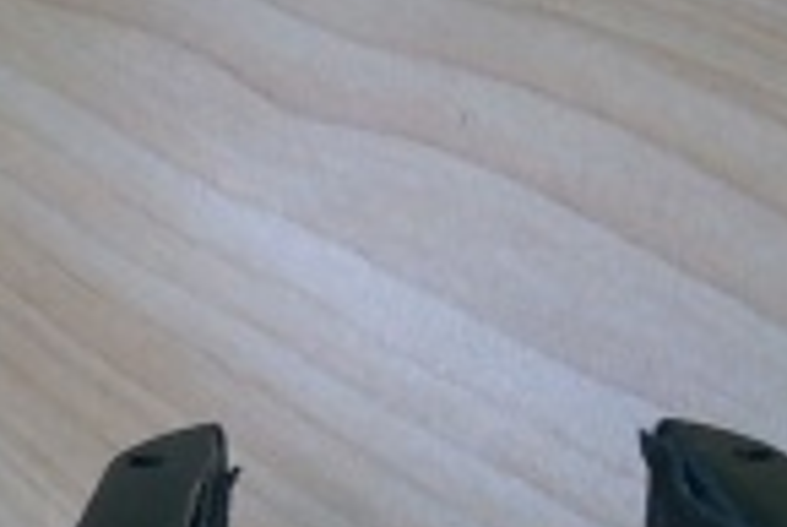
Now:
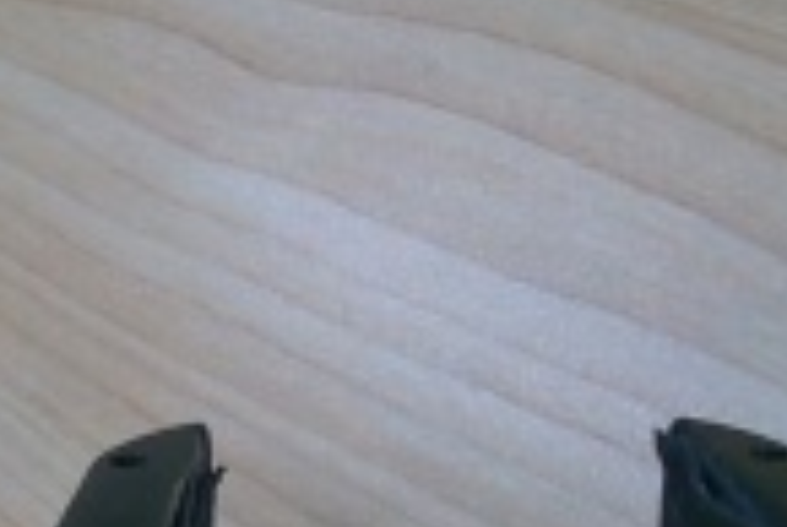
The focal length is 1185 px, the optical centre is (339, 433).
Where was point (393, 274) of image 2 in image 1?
[420, 340]
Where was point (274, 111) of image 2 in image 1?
[296, 149]
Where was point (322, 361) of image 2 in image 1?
[342, 430]
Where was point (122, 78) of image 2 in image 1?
[132, 97]
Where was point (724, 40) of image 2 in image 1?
[776, 118]
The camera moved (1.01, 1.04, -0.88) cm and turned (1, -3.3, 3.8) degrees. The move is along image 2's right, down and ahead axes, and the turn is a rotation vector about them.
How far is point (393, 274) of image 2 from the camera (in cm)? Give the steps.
Match in image 1: (420, 340)
Lens distortion: small
Corrected for the turn = (420, 340) rotated by (-1, 3.3, -3.8) degrees = (483, 353)
Parallax in x = 483 − 393 = 90 px
Pixels from centre = 483 − 339 = 144 px
Depth = (focal length × move right − pixels from centre × move ahead) / parallax = (1185 × 1.01 − 144 × (-0.88)) / 90 = (1196.85 − (-126.72)) / 90 = 1323.57 / 90 = 14.7 cm
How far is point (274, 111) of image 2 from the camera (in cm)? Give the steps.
Match in image 1: (296, 149)
Lens distortion: small
Corrected for the turn = (296, 149) rotated by (-1, 3.3, -3.8) degrees = (346, 172)
Parallax in x = 346 − 274 = 72 px
Pixels from centre = 346 − 339 = 7 px
Depth = (focal length × move right − pixels from centre × move ahead) / parallax = (1185 × 1.01 − 7 × (-0.88)) / 72 = (1196.85 − (-6.16)) / 72 = 1203.01 / 72 = 16.7 cm
